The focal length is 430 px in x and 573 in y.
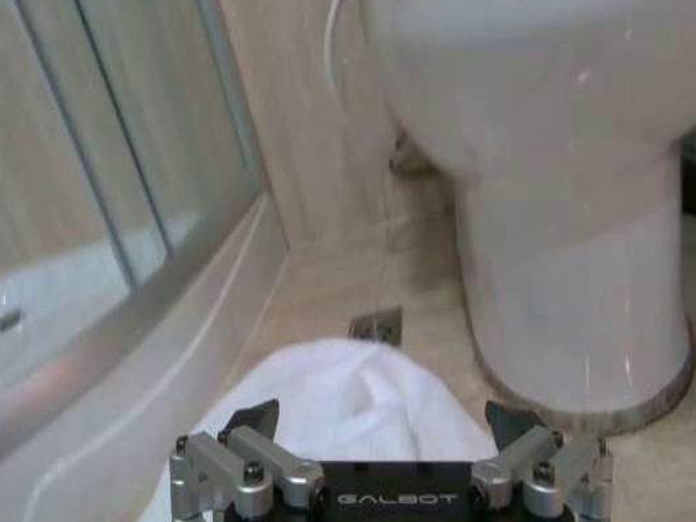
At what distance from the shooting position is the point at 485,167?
0.38m

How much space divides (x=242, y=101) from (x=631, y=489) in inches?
36.31

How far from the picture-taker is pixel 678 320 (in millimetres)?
474

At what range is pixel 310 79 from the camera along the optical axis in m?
0.99

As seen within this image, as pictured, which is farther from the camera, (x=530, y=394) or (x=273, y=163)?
(x=273, y=163)

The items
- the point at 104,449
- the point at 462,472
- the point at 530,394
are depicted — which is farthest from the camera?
the point at 104,449

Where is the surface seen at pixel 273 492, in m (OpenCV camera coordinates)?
(-0.022, 0.052, 0.129)

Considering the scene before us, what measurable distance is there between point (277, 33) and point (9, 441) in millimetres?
743

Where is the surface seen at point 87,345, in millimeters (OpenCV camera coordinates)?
(-374, 91, 629)

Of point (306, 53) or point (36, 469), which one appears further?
point (306, 53)

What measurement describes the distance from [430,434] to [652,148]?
12.16 inches

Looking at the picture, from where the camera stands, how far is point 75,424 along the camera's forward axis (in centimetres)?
61.0

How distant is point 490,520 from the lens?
125mm

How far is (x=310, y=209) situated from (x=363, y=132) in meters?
0.20

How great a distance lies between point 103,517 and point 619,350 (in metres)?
0.71

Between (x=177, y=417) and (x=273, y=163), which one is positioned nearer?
(x=177, y=417)

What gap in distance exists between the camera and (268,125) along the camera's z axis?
3.430 ft

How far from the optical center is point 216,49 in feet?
3.21

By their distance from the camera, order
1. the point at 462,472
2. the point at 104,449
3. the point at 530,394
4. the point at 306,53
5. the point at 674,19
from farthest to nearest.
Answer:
the point at 306,53, the point at 104,449, the point at 530,394, the point at 674,19, the point at 462,472

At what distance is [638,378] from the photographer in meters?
0.47

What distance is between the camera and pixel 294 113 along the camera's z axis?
102.3cm

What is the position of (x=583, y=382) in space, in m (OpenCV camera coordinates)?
(0.268, 0.104, 0.477)
